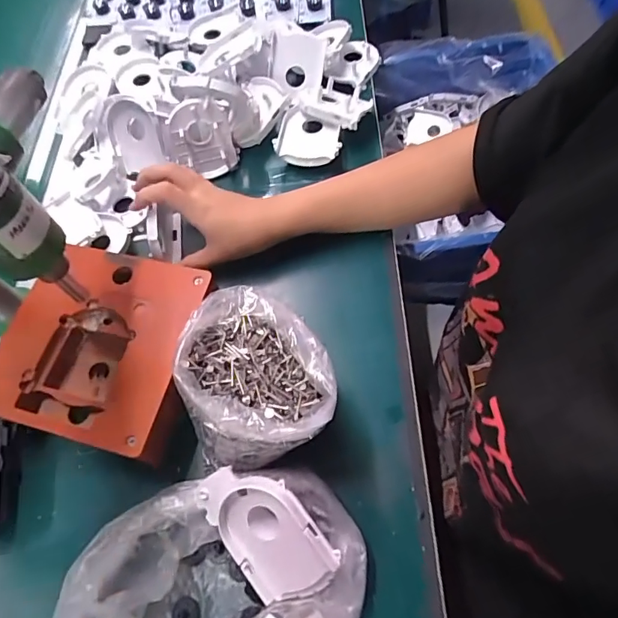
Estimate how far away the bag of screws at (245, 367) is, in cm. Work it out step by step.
Edges: (245, 285), (245, 471)
Actual size ≈ 13.8 cm
Size in pixels = 471 - 285 = 186 px
Focal length ≈ 470 px
Distance from the camera = focal length × actual size / size in pixels = 470 × 13.8 / 186 = 34.9 cm
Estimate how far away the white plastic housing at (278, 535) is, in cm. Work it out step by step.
Edges: (223, 467), (307, 591)
Actual size ≈ 10.2 cm
Size in pixels = √((307 - 223)² + (591 - 467)²) = 150 px
Distance from the camera = focal length × actual size / size in pixels = 470 × 10.2 / 150 = 32.0 cm
